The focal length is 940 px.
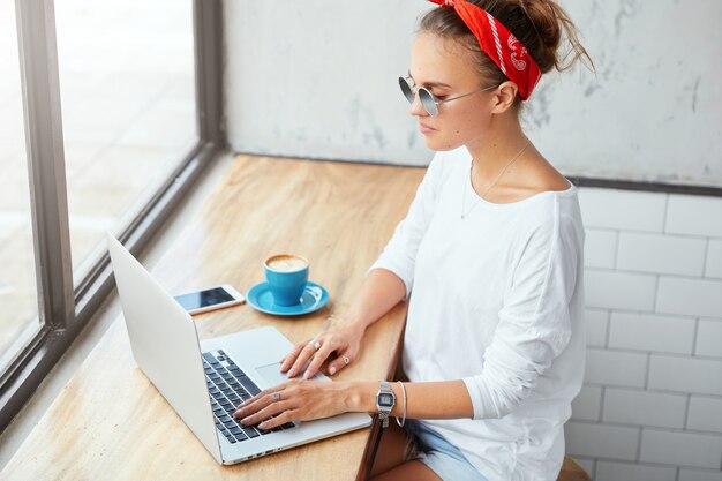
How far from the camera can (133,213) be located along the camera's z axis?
2250 millimetres

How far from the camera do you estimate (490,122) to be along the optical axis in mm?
1690

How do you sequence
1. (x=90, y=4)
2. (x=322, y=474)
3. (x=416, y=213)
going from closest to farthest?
(x=322, y=474) → (x=416, y=213) → (x=90, y=4)

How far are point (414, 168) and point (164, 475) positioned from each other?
58.9 inches

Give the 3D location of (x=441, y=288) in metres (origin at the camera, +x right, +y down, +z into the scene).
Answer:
(0.15, 0.09, 1.78)

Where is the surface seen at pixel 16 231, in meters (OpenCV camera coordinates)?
(-0.89, -0.02, 2.42)

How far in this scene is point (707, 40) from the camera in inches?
95.3

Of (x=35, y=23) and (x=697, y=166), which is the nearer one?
(x=35, y=23)

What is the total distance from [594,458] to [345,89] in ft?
4.44

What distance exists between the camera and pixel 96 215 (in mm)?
3033

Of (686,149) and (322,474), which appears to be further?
(686,149)

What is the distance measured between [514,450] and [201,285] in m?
0.72

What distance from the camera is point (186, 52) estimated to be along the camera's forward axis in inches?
106

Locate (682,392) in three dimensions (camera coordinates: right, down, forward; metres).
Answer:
(0.94, 0.45, 2.75)

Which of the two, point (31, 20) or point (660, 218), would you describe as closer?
point (31, 20)

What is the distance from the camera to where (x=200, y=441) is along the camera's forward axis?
1449 mm

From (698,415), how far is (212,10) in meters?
1.83

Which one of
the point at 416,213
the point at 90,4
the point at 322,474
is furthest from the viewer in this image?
the point at 90,4

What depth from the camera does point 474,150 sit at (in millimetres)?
1749

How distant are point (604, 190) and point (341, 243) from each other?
2.70ft

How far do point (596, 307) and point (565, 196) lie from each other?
3.77 ft

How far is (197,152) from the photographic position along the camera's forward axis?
8.68 feet

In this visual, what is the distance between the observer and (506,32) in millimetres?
1578
